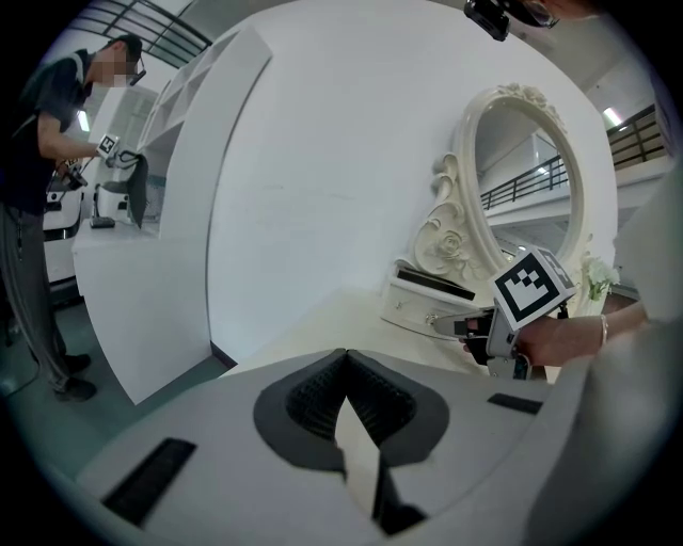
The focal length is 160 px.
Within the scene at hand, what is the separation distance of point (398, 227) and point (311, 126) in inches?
18.63

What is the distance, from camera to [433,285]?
272 mm

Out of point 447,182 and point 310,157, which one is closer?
point 447,182

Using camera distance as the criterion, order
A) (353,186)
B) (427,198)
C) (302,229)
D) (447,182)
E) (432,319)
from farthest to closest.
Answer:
(302,229)
(353,186)
(427,198)
(447,182)
(432,319)

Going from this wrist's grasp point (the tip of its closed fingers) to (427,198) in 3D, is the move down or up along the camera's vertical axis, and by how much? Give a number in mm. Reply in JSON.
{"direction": "up", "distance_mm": 249}

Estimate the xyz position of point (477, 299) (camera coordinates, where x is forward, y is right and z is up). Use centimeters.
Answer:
(34.5, 35.0, -7.5)

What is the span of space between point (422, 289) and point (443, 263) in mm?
150

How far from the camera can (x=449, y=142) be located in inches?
13.25

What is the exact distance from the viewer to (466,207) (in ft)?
1.040

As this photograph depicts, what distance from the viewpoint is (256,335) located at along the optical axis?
2.130ft

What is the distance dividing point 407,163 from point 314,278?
44.8cm

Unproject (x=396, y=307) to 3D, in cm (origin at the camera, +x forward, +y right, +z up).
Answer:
(29.4, 10.2, -7.1)

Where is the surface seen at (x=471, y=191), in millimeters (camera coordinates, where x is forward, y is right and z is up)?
(305, 309, 191)

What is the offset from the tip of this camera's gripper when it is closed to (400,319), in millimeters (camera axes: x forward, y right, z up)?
(185, 104, -41)

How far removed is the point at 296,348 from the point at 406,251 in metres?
0.362

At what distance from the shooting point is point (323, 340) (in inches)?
8.63

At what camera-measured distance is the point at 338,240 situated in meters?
0.479

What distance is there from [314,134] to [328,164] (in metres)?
0.141

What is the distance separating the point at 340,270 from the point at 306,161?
38.5 cm

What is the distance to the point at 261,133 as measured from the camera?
51.1 cm

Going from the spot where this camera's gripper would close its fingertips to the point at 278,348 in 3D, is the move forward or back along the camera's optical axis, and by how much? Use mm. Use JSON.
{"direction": "forward", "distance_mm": 71}

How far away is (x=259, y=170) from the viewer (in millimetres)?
535

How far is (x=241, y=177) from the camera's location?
567 mm

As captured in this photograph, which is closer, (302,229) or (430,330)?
(430,330)

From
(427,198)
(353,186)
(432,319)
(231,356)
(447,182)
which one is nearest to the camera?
(432,319)

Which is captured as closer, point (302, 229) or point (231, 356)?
point (302, 229)

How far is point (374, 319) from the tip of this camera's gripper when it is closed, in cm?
22.0
